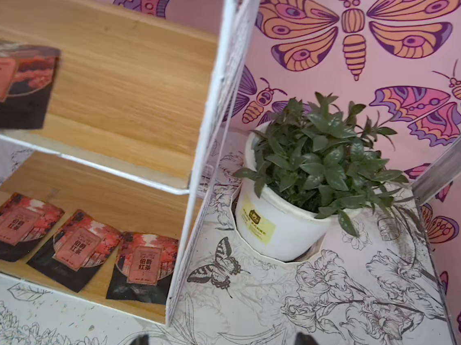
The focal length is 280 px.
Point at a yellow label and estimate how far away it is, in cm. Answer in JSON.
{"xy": [260, 225], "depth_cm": 37.4}
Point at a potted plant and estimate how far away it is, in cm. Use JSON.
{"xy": [314, 174], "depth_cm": 27.2}
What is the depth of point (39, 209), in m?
0.388
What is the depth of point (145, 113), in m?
0.187
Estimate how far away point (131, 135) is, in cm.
17.3
